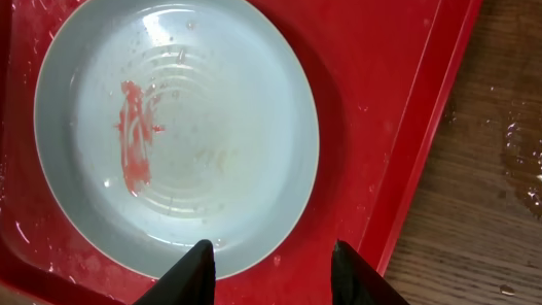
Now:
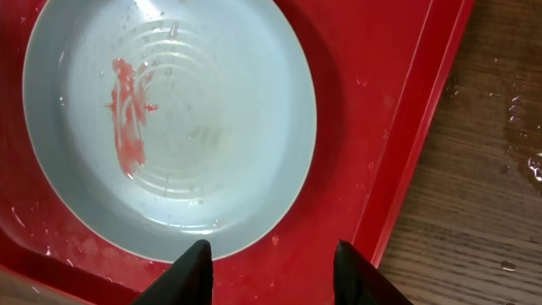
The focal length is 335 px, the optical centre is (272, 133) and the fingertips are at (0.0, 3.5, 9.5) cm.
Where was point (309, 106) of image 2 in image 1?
[312, 131]
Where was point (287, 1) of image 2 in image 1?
[292, 30]
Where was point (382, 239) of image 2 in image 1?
[383, 259]
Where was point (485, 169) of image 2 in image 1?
[484, 194]
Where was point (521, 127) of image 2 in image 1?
[518, 153]
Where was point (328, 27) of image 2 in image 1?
[331, 55]
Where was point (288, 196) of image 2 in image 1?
[290, 218]
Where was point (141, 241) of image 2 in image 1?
[143, 259]
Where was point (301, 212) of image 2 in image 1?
[303, 234]
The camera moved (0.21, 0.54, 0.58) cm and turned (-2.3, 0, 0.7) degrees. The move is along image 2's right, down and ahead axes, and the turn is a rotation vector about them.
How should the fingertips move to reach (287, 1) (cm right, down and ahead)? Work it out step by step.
Same point in image 1: (292, 30)
Lens distortion: small
Corrected for the turn = (292, 30) rotated by (2.3, 0, -0.7) degrees = (291, 15)
Parallax in y = 15 − 1 = 14 px
Pixels from centre = 15 − 133 = -118 px
Depth = (focal length × move down − pixels from centre × move ahead) / parallax = (335 × 0.54 − (-118) × 0.58) / 14 = (180.9 − (-68.44)) / 14 = 249.34 / 14 = 17.8 cm
Right of the camera = (x − centre x) × depth / focal length = (287 − 272) × 17.8 / 335 = 0.8 cm
Down from the camera = (y − centre y) × depth / focal length = (1 − 133) × 17.8 / 335 = -7.0 cm
From the fingertips = (right, down, depth) − fingertips = (0.8, -7.0, 17.8) − (0.0, 3.5, 9.5) = (0.8, -10.5, 8.3) cm
Between the fingers? no
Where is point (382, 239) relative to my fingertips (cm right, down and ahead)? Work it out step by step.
Same point in image 1: (383, 259)
Lens distortion: small
Corrected for the turn = (383, 259) rotated by (2.3, 0, -0.7) degrees = (383, 243)
Parallax in y = 243 − 239 = 4 px, too small to triangulate
Estimated depth ≈ 19.4 cm
Right of the camera = (x − centre x) × depth / focal length = (382 − 272) × 19.4 / 335 = 6.4 cm
Down from the camera = (y − centre y) × depth / focal length = (239 − 133) × 19.4 / 335 = 6.1 cm
From the fingertips = (right, down, depth) − fingertips = (6.4, 6.1, 19.4) − (0.0, 3.5, 9.5) = (6.4, 2.6, 9.9) cm
Between the fingers? no
